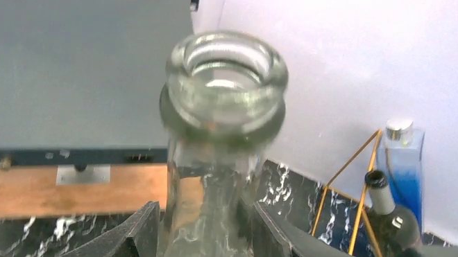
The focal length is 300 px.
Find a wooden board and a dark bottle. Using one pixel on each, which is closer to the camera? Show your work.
Wooden board: at (18, 192), depth ≈ 54.9 cm
Dark bottle: at (394, 223), depth ≈ 44.8 cm
Comparison: 44.8 < 54.9
Closer: dark bottle
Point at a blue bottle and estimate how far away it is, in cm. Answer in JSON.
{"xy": [402, 140], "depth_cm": 44.7}
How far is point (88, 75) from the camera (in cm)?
32.8
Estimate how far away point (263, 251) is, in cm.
10.7
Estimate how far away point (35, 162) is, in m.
0.296
